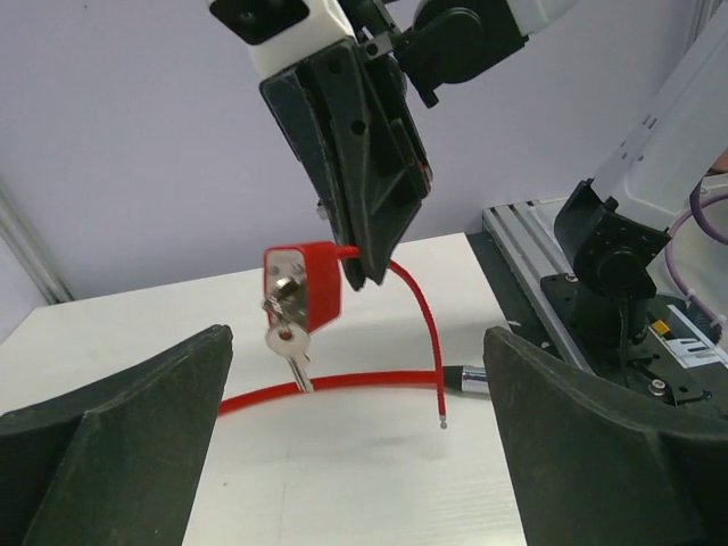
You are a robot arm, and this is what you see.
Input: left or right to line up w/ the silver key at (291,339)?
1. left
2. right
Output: 1
